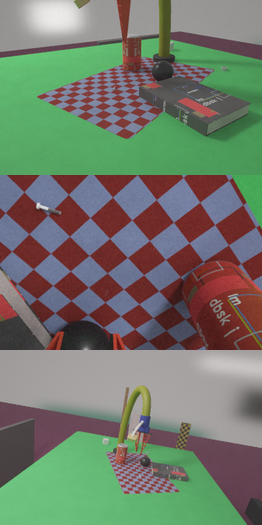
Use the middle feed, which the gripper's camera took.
Of the can and the bolt, the one closer to the gripper's fingertips is the can.
